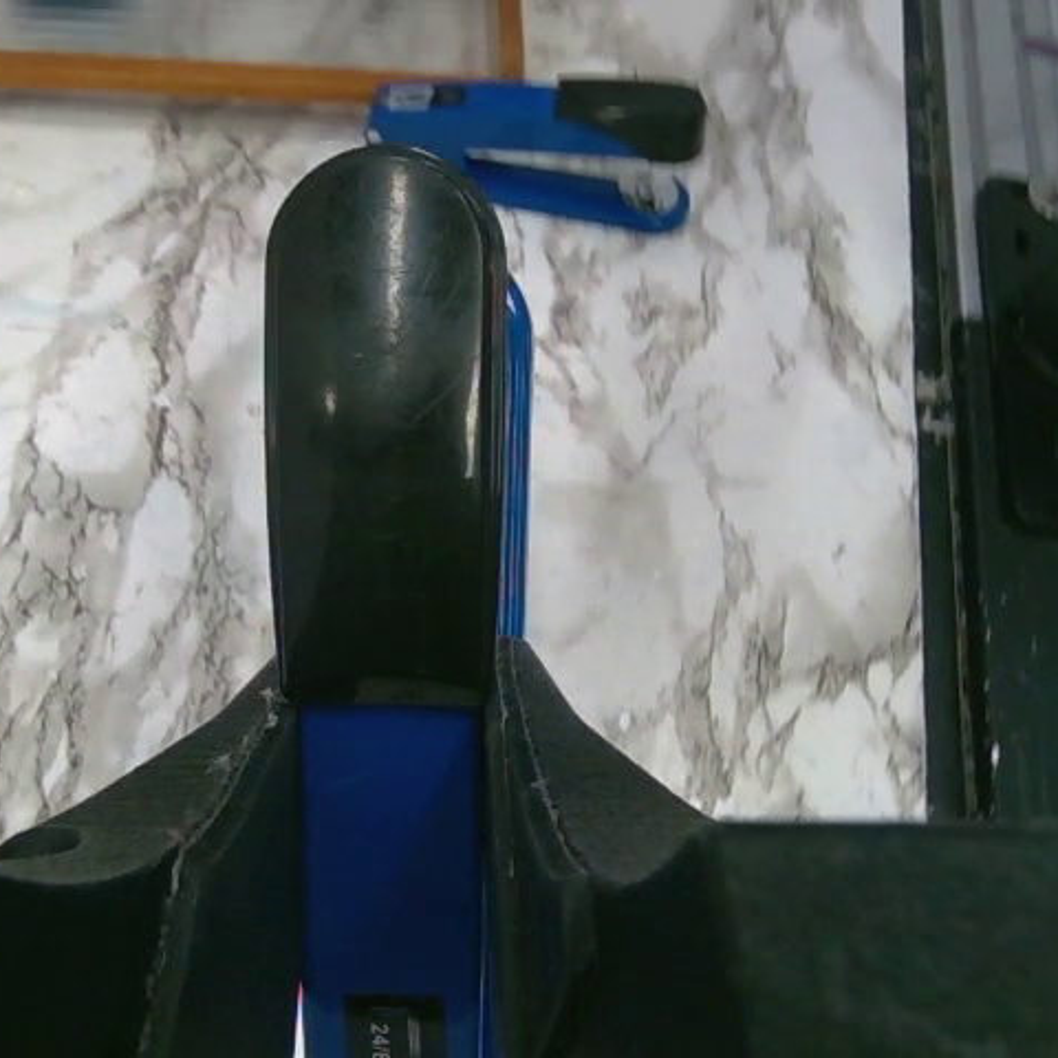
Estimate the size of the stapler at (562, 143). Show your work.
Physical size ≈ 15.0 cm
Edge pixels: (371, 116), (687, 161)
Size in pixels = √((687 − 371)² + (161 − 116)²) = 319 px
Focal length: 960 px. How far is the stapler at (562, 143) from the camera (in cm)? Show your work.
Depth = focal length × physical size / size in pixels = 960 × 15.0 / 319 = 45.1 cm
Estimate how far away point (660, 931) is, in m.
0.041
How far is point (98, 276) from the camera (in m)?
0.405
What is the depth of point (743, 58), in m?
0.504
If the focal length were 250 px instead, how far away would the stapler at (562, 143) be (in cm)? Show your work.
Depth = focal length × physical size / size in pixels = 250 × 15.0 / 319 = 11.8 cm
